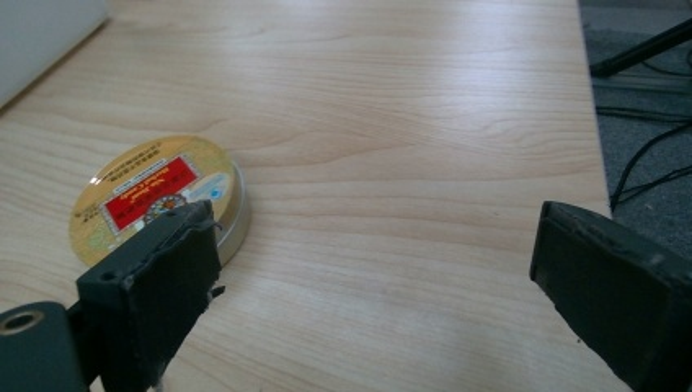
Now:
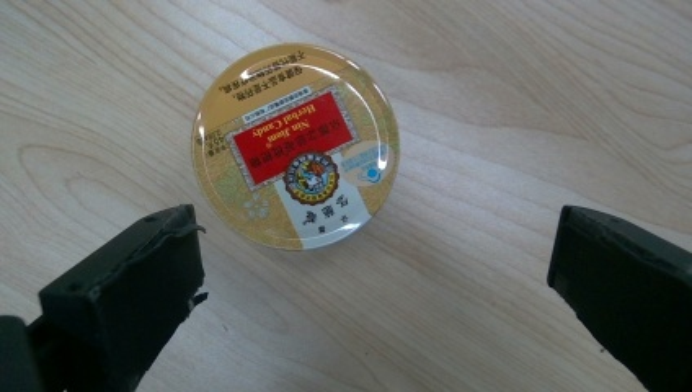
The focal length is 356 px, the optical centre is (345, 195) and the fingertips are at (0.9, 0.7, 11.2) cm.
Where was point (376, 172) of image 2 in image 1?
[217, 192]
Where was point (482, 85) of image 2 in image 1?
[317, 140]
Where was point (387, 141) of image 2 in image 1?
[224, 170]
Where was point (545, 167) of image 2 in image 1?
[388, 171]
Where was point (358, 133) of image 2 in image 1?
[201, 173]
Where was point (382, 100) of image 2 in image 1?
[219, 149]
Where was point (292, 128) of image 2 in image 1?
[151, 185]
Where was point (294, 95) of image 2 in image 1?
[153, 166]
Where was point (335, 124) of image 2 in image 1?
[183, 173]
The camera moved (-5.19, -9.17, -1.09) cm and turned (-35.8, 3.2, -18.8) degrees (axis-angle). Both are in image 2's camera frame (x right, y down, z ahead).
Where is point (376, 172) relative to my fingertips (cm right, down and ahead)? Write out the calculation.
Match in image 1: (217, 192)
Lens distortion: small
With the camera's turn undone = (217, 192) rotated by (35.8, -3.2, 18.8) degrees = (207, -132)
Disparity in y = -132 − 172 = -304 px
Pixels from centre = -132 − 195 = -327 px
Depth = (focal length × move down − pixels from centre × move ahead) / disparity = (356 × (-9.17) − (-327) × (-1.09)) / (-304) = (-3264.52 − 356.43) / (-304) = -3620.95 / (-304) = 11.9 cm
Right of the camera = (x − centre x) × depth / focal length = (376 − 345) × 11.9 / 356 = 1.0 cm
Down from the camera = (y − centre y) × depth / focal length = (172 − 195) × 11.9 / 356 = -0.8 cm
Offset = (right, down, depth) − fingertips = (1.0, -0.8, 11.9) − (0.9, 0.7, 11.2) = (0.1, -1.5, 0.7) cm
Between the fingers? maybe
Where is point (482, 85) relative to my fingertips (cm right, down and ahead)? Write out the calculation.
Match in image 1: (317, 140)
Lens distortion: small
With the camera's turn undone = (317, 140) rotated by (35.8, -3.2, 18.8) degrees = (356, -166)
Disparity in y = -166 − 85 = -251 px
Pixels from centre = -166 − 195 = -361 px
Depth = (focal length × move down − pixels from centre × move ahead) / disparity = (356 × (-9.17) − (-361) × (-1.09)) / (-251) = (-3264.52 − 393.49) / (-251) = -3658.01 / (-251) = 14.6 cm
Right of the camera = (x − centre x) × depth / focal length = (482 − 345) × 14.6 / 356 = 5.6 cm
Down from the camera = (y − centre y) × depth / focal length = (85 − 195) × 14.6 / 356 = -4.5 cm
Offset = (right, down, depth) − fingertips = (5.6, -4.5, 14.6) − (0.9, 0.7, 11.2) = (4.7, -5.2, 3.4) cm
Between the fingers? no
